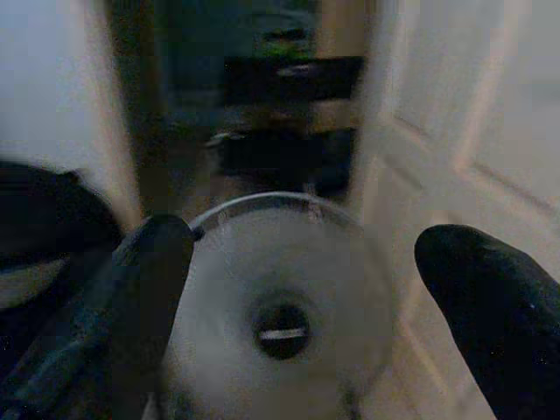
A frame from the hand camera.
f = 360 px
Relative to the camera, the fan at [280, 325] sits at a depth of 57 cm.
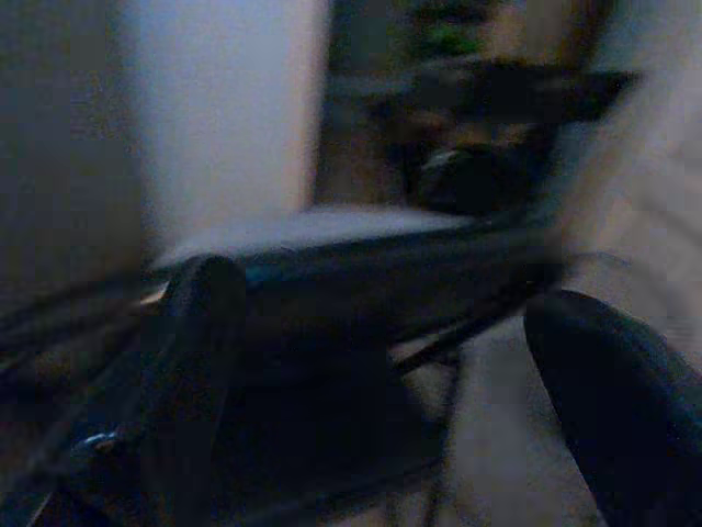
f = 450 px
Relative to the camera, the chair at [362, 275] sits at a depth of 20 cm.
